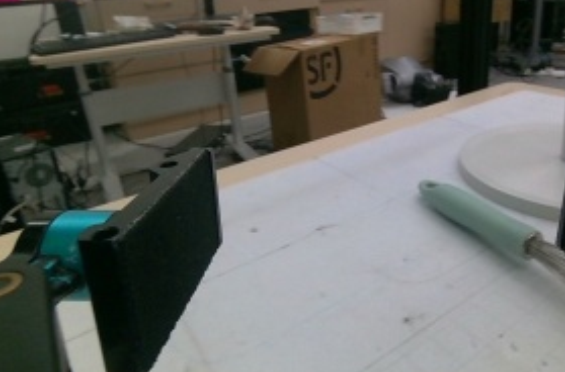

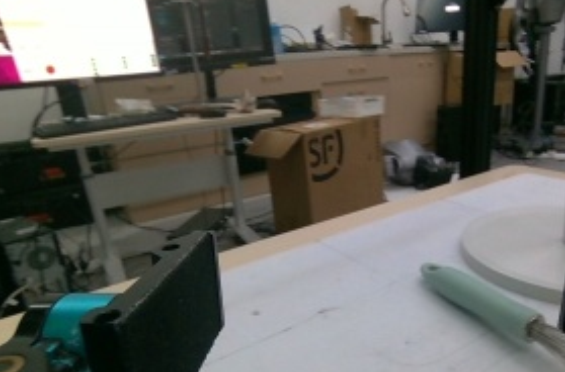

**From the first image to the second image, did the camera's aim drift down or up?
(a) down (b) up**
b

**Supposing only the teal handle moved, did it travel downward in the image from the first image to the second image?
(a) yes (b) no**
a

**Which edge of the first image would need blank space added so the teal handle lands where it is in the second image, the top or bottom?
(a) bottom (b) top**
b

